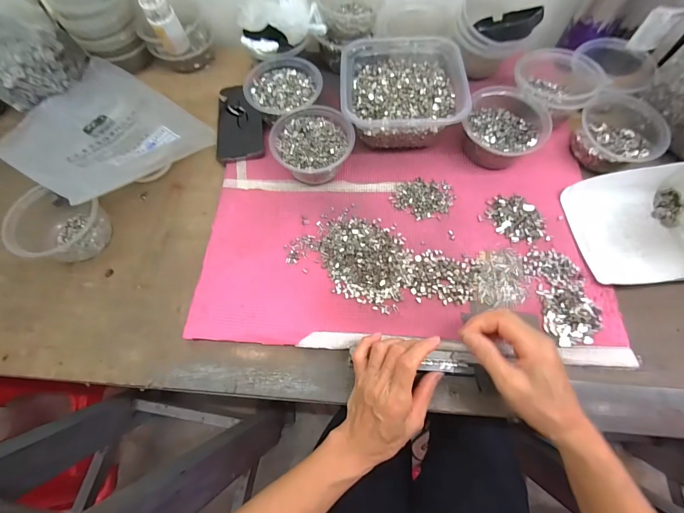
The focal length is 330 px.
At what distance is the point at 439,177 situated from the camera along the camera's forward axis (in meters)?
0.484

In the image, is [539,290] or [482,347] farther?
[539,290]

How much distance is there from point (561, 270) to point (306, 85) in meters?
0.444

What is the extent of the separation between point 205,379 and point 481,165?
1.555 feet

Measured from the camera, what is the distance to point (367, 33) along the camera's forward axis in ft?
1.721

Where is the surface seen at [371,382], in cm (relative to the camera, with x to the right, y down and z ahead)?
(3.0, 12.9, 33.4)

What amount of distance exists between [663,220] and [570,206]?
0.121 metres

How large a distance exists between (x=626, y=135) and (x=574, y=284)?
0.837ft

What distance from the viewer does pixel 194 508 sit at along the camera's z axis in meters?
0.595

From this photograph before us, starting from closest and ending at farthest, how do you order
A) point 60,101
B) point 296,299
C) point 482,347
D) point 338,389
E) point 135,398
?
point 482,347, point 338,389, point 296,299, point 60,101, point 135,398

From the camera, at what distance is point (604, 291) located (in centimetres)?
40.0

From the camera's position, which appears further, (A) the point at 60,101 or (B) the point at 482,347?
(A) the point at 60,101

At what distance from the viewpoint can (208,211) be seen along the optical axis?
48.4cm

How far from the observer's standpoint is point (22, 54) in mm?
491

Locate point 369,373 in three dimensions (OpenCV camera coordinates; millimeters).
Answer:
(29, 122, 340)

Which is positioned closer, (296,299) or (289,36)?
(296,299)

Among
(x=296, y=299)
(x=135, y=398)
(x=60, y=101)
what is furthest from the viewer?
(x=135, y=398)

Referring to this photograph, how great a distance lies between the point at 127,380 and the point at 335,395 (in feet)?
0.820

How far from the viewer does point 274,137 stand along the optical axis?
0.452 meters

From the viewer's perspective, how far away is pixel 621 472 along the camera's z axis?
0.274m

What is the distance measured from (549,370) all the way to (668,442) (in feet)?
2.757

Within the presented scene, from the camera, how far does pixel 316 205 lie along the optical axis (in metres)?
0.467

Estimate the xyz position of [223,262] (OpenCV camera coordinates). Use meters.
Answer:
(-0.159, 0.009, 0.438)
